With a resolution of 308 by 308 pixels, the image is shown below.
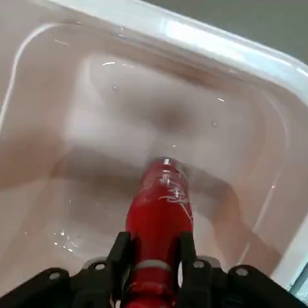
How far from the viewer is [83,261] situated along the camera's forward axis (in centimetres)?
33.8

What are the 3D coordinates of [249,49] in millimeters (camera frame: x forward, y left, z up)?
(111, -44, 48)

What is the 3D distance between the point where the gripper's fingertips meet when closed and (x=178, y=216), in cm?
2.1

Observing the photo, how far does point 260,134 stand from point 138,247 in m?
0.163

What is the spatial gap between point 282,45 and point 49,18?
200 mm

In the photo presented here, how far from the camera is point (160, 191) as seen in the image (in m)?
0.188

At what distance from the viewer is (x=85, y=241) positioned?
1.096 feet

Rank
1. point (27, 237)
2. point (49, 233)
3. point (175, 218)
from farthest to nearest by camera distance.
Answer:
point (49, 233) > point (27, 237) > point (175, 218)

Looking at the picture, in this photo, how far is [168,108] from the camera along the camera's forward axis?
262mm

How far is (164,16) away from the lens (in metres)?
0.114

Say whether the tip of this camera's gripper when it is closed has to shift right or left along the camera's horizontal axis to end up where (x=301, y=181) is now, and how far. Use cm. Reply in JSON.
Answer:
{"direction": "right", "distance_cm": 8.6}

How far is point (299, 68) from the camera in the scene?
0.109 metres

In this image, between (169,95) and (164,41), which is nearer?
(164,41)

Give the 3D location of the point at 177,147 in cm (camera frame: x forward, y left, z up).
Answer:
(27.3, -2.6, 0.7)

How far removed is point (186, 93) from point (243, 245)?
15.3cm

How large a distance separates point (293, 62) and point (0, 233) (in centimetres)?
27.9

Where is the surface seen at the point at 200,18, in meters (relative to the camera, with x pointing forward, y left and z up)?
(0.235, -0.045, 0.130)

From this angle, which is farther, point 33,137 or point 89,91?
point 89,91

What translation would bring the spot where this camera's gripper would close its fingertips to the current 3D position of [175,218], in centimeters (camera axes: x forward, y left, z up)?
(0.4, -1.2, 1.4)

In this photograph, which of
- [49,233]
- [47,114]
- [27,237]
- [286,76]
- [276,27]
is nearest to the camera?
[286,76]

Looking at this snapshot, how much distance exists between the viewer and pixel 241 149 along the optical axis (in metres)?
0.256

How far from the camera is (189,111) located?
0.258 metres

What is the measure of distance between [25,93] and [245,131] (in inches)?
8.09

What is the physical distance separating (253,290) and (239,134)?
0.617 feet

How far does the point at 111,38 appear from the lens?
0.809 feet

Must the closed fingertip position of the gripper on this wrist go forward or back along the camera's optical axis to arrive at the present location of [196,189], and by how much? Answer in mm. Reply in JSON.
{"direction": "forward", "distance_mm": 127}

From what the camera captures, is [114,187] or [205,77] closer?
[205,77]
